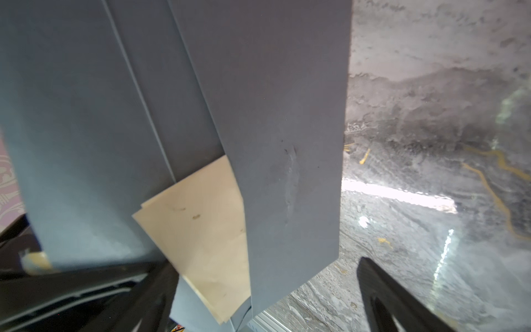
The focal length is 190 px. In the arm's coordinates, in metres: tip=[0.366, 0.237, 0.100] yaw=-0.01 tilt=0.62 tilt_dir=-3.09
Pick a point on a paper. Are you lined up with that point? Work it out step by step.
Paper: at (192, 219)
Going straight down, the gripper lands at: (328, 183)
Offset right in the picture ≈ -0.029 m
Offset up in the picture ≈ 0.028 m (as if seen from straight overhead; perspective puts the point's pixel below the landing spot)
Picture right, in the arm's axes = (cos(yaw), sin(yaw)) = (cos(-0.01), sin(-0.01)) = (1.000, -0.010)
Picture up, in the arm's axes = (-sin(yaw), cos(yaw)) = (0.010, 1.000)
Move = offset right * picture right + offset up * picture up = -0.029 * (1.000, -0.010) + 0.028 * (0.010, 1.000) = (-0.029, 0.028) m
New position = tip + move = (0.366, 0.237) + (-0.029, 0.028) = (0.337, 0.265) m
Distance to move = sqrt((-0.029)^2 + 0.028^2) = 0.040 m
Lined up (within 0.02 m)? 0.040 >= 0.02, so no
